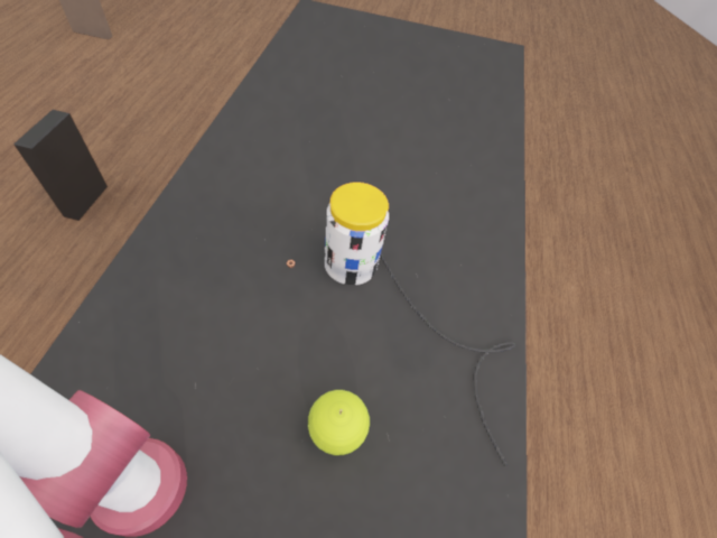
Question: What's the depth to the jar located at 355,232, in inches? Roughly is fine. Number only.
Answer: 20

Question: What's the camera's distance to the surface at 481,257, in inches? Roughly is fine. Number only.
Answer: 26

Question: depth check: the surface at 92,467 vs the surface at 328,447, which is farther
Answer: surface at 328,447

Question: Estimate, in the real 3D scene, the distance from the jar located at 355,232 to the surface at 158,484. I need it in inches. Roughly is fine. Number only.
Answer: 13

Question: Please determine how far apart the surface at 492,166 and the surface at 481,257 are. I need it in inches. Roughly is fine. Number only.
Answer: 9

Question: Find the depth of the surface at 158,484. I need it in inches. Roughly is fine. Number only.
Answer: 16

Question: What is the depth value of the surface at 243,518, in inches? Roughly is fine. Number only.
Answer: 17

